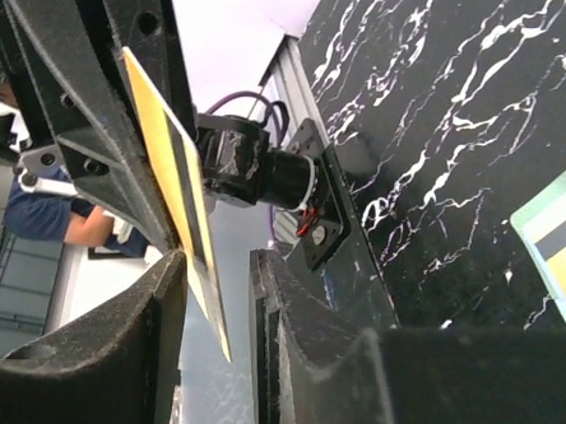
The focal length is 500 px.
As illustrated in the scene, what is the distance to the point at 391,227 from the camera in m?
0.426

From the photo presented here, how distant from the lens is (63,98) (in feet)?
0.610

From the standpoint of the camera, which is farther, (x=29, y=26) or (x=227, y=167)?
(x=227, y=167)

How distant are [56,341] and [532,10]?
14.75 inches

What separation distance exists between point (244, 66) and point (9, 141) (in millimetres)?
395

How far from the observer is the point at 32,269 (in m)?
2.469

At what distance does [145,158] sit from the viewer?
158 mm

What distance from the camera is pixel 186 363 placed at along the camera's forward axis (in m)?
0.825

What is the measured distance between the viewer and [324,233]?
0.511 meters

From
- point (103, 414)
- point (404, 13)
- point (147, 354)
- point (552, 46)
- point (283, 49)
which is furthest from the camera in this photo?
point (283, 49)

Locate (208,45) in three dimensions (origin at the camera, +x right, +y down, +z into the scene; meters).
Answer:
(-0.113, -0.253, 0.746)

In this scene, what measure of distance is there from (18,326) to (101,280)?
1.483 ft

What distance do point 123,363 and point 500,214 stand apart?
0.311 meters

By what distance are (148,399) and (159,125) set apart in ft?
0.235

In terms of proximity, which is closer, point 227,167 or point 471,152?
point 471,152

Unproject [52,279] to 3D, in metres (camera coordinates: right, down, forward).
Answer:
(-1.183, 0.348, 2.495)

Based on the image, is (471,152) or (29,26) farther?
(471,152)

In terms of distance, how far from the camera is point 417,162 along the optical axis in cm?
41.7

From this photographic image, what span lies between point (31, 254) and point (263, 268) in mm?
2694

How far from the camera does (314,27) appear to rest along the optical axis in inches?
27.05

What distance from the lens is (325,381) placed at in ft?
0.148

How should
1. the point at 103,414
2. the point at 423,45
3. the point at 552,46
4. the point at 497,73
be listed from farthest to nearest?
1. the point at 423,45
2. the point at 497,73
3. the point at 552,46
4. the point at 103,414

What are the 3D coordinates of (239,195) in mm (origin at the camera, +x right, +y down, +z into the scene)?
(-44, -16, 496)
